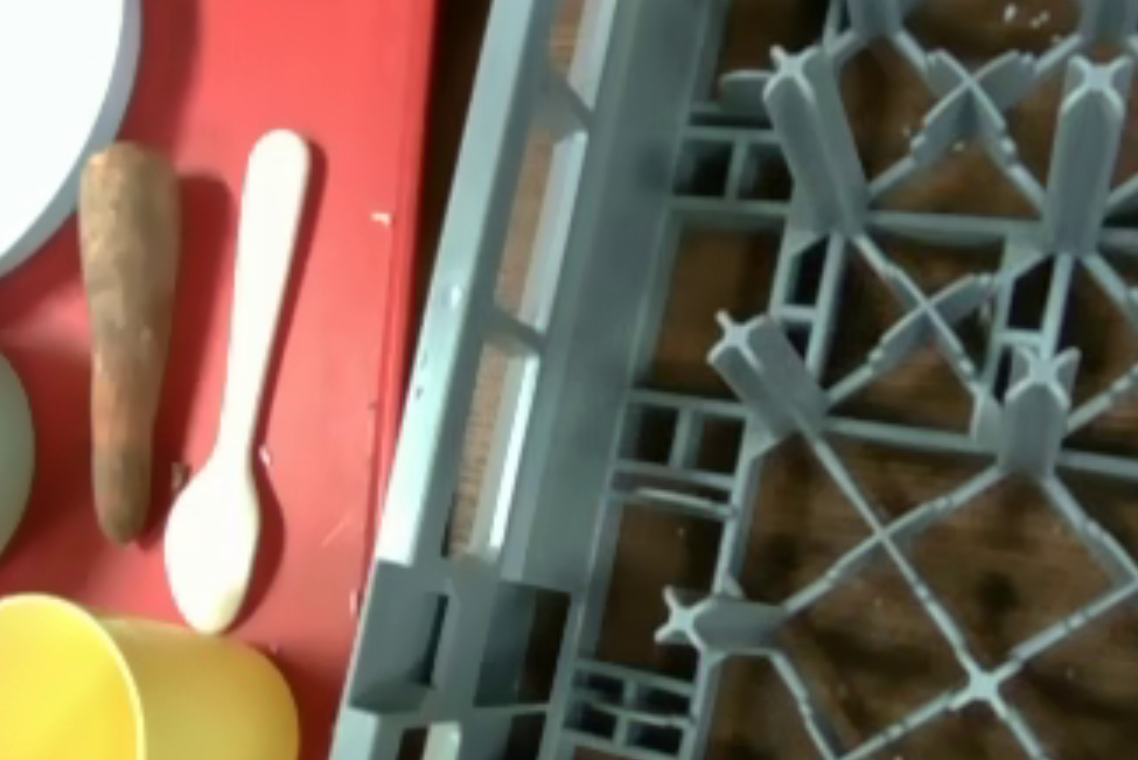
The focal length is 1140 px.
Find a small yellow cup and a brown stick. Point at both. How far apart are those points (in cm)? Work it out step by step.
Small yellow cup: pixel (103, 737), depth ≈ 32.6 cm
Brown stick: pixel (127, 197), depth ≈ 35.0 cm
Offset across the image ≈ 16.2 cm
Depth offset = 35.0 - 32.6 = 2.4 cm
Straight-line distance = sqrt(offset across the image^2 + depth offset^2) = sqrt(16.2^2 + 2.4^2) = 16.4 cm
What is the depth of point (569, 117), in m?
0.249
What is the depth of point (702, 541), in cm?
29.6
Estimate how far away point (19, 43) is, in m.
0.412
